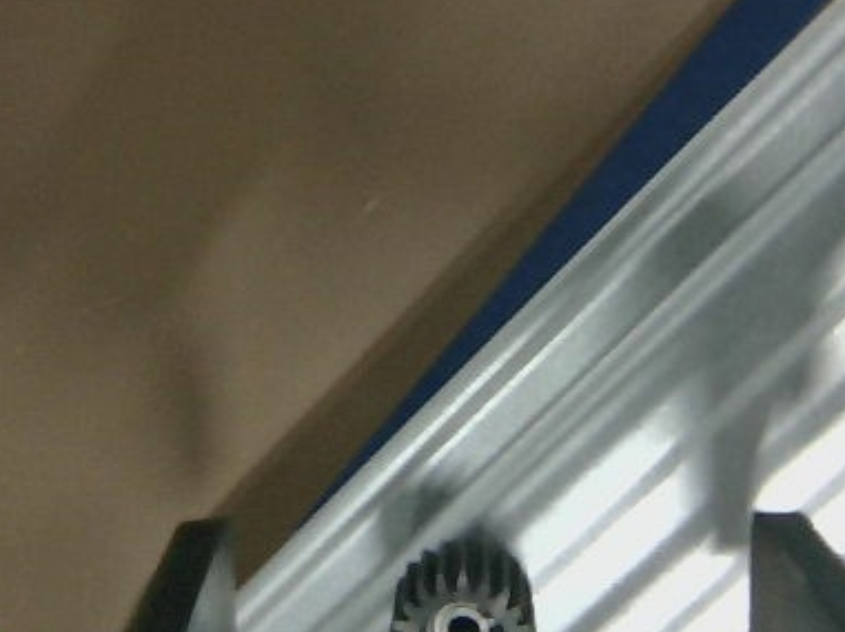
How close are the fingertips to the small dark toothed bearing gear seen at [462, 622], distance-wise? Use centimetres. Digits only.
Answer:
1.0
